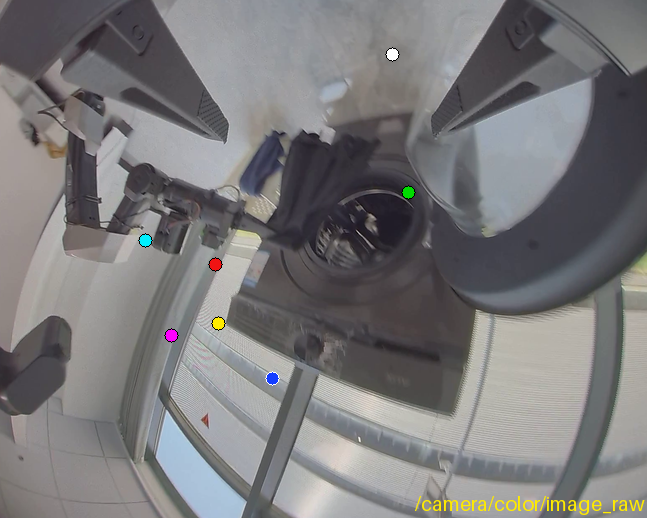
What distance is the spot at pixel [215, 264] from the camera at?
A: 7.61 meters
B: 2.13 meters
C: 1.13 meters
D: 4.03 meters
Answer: B
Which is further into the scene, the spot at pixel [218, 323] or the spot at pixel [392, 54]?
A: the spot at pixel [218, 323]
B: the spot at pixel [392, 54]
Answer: A
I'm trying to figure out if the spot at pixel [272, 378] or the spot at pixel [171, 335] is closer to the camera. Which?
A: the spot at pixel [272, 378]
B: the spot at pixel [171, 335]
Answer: A
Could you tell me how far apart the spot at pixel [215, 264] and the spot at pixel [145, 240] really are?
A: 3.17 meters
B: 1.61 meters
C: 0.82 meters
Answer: C
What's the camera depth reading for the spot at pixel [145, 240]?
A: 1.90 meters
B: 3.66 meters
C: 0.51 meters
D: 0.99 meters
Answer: A
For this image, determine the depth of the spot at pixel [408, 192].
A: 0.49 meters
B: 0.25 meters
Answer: A
